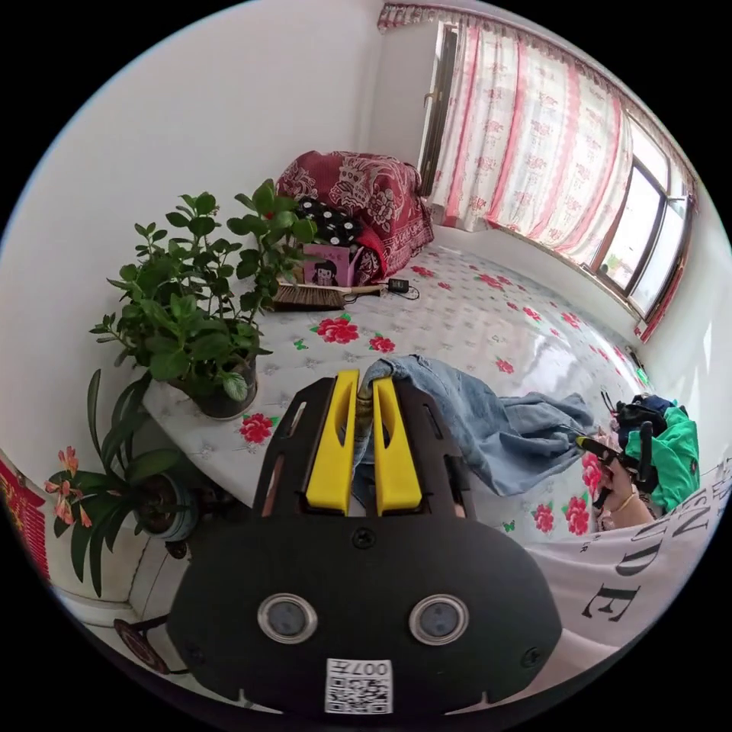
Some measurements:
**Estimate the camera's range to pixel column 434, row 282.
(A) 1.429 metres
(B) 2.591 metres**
A

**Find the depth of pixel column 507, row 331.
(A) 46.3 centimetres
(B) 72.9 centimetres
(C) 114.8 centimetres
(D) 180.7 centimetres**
C

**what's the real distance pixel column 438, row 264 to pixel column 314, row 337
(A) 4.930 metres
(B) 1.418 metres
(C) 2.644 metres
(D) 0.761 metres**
B

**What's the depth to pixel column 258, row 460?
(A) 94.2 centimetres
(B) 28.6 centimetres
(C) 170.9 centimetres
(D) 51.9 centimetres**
D

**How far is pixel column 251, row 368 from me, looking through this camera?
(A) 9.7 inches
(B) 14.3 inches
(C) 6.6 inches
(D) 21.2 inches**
D

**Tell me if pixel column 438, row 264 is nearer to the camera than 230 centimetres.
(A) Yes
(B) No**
A

